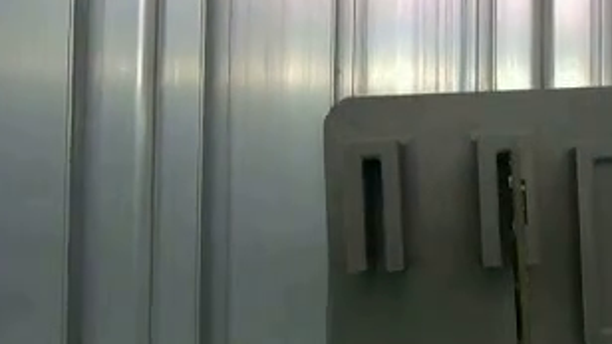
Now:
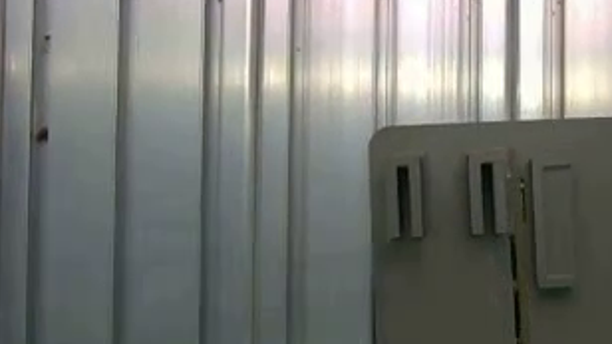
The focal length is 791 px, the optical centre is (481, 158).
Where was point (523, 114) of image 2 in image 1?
[559, 81]
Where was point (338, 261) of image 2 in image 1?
[278, 306]
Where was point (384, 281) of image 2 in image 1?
[347, 338]
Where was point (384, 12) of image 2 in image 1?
out of view
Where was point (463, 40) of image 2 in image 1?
out of view
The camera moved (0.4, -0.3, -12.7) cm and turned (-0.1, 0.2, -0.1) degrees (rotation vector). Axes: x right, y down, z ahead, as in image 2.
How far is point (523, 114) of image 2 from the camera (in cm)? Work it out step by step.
In image 1: (559, 81)
Lens distortion: small
Without the rotation = (559, 81) rotated by (0.1, -0.2, 0.1) degrees = (556, 80)
Disparity in y = 80 − 114 = -34 px
Pixels from centre = 80 − 158 = -78 px
Depth = (focal length × move down − pixels from centre × move ahead) / disparity = (791 × (-0.3) − (-78) × (-12.7)) / (-34) = (-237.3 − 990.6) / (-34) = -1227.9 / (-34) = 36.1 cm
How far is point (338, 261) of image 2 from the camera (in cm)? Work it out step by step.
In image 1: (278, 306)
Lens distortion: small
Without the rotation = (278, 306) rotated by (0.1, -0.2, 0.1) degrees = (275, 304)
Disparity in x = 275 − 338 = -63 px
Pixels from centre = 275 − 481 = -206 px
Depth = (focal length × move right − pixels from centre × move ahead) / disparity = (791 × 0.4 − (-206) × (-12.7)) / (-63) = (316.4 − 2616.2) / (-63) = -2299.8 / (-63) = 36.5 cm
